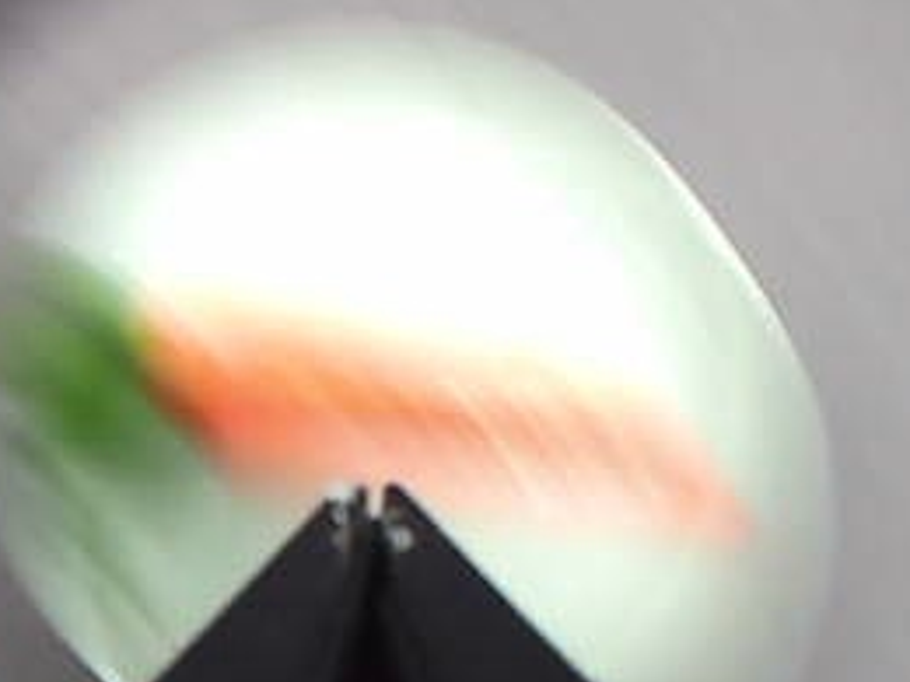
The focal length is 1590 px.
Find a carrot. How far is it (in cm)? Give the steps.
Pixel: (299, 400)
Opposite edges: (144, 371), (728, 485)
Apparent span = √((728 - 144)² + (485 - 371)²) = 595 px
Physical span ≈ 17.0 cm
Depth = focal length · physical span / apparent span = 1590 · 17.0 / 595 = 45.4 cm
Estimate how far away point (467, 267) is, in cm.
47.2
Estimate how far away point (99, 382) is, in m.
0.473
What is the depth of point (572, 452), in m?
0.436
